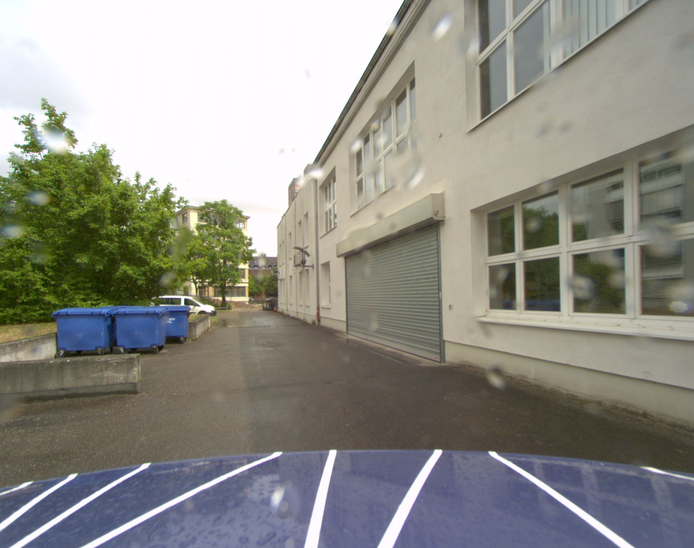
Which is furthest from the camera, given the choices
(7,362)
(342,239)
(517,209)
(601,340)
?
(342,239)

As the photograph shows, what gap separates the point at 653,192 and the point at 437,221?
3.31m

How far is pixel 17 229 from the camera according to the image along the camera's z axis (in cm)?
1036

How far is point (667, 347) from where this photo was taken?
3530 millimetres

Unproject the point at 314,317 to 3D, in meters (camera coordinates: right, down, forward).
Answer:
(-1.90, 2.53, 17.68)

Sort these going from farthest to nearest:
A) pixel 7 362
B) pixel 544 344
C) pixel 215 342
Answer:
1. pixel 215 342
2. pixel 7 362
3. pixel 544 344

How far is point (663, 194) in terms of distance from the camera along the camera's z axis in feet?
15.2

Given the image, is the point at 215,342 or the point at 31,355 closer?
the point at 31,355

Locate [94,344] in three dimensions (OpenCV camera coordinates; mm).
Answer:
(-6728, 1896, 7898)

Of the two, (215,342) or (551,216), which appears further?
(215,342)

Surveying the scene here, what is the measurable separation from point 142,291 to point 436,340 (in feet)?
44.6

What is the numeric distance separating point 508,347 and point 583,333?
107 cm

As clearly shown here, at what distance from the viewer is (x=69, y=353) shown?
769 cm

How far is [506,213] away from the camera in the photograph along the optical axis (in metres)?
5.80

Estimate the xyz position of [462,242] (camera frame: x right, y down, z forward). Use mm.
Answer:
(2281, -614, 6341)

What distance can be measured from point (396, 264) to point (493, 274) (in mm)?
2939

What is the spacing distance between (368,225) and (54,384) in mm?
8799

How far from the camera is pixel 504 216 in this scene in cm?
600

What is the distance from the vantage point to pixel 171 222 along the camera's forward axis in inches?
523

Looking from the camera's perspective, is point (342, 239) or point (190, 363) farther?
point (342, 239)

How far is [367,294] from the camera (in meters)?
10.9

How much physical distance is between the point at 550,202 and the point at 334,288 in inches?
401

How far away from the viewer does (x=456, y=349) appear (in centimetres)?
648
